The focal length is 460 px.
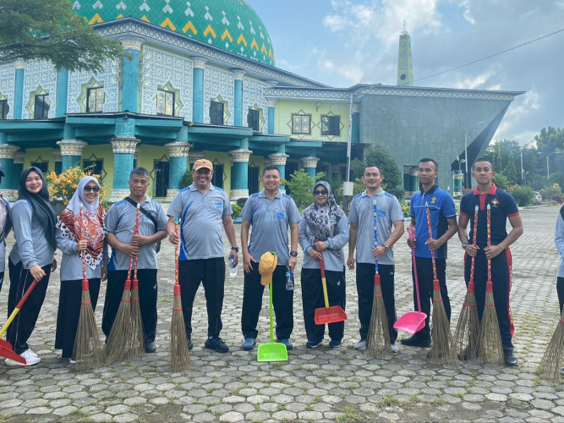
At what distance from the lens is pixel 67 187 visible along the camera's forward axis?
16.3 metres

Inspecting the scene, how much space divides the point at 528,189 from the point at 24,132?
4000 cm

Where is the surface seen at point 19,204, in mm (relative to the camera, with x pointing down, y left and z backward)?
(-63, 2316, -4070)

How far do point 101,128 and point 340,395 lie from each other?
18845mm

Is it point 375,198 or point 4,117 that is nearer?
point 375,198

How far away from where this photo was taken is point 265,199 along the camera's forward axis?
487cm

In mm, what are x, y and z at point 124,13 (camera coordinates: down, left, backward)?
(-10130, 8033, -23490)

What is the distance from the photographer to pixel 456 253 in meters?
12.6

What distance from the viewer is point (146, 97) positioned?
74.1 feet

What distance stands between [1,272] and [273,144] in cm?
2080

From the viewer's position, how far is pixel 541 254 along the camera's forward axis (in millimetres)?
12527

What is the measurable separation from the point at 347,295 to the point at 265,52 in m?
25.8

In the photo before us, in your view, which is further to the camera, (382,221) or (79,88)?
(79,88)

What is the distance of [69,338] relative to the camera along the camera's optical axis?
13.7 ft

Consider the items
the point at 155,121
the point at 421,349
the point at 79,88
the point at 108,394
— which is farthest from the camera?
the point at 79,88

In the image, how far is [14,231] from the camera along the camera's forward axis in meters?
4.13

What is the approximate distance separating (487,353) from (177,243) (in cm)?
309

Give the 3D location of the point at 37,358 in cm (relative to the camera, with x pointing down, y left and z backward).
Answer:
(135, 225, -423)

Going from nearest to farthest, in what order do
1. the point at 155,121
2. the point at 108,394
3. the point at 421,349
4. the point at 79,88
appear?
the point at 108,394
the point at 421,349
the point at 155,121
the point at 79,88

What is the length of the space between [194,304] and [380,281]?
304 cm

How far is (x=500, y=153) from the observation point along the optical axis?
59171 mm

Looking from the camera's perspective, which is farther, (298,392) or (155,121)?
(155,121)

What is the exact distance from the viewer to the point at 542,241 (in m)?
15.6
